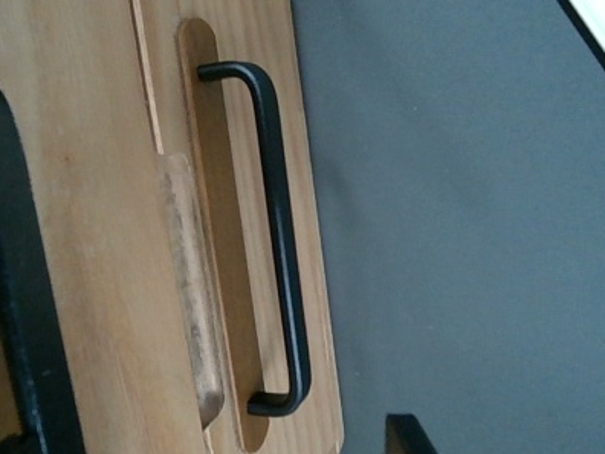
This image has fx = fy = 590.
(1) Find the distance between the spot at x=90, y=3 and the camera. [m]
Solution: 0.209 m.
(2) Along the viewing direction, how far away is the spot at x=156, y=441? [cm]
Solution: 22.7 cm.
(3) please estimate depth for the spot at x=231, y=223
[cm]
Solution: 29.7 cm.
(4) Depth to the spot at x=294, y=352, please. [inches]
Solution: 11.4 in.
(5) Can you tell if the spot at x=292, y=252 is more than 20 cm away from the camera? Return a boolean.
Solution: True
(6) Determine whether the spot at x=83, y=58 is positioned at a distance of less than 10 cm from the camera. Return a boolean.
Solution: False
